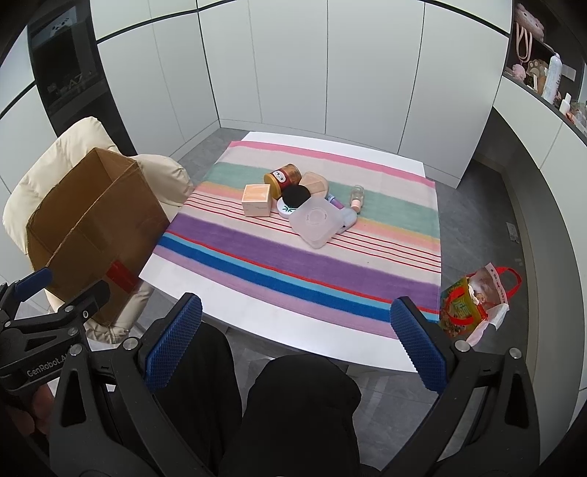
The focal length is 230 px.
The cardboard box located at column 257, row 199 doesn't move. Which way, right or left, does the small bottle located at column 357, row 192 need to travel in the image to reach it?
left
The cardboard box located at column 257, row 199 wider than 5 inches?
nope
